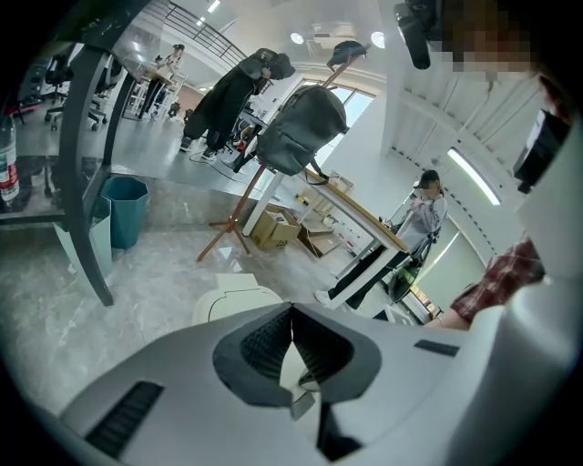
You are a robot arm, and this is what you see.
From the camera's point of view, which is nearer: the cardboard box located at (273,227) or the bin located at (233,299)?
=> The bin.
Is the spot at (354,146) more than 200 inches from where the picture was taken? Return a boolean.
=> False
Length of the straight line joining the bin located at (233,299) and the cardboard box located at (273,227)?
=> 35.0 inches.
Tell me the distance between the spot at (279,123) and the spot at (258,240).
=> 37.3 inches.
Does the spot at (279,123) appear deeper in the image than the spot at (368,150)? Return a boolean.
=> False
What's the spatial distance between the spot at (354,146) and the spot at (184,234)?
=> 169.0 inches.
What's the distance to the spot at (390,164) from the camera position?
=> 111.3 inches.
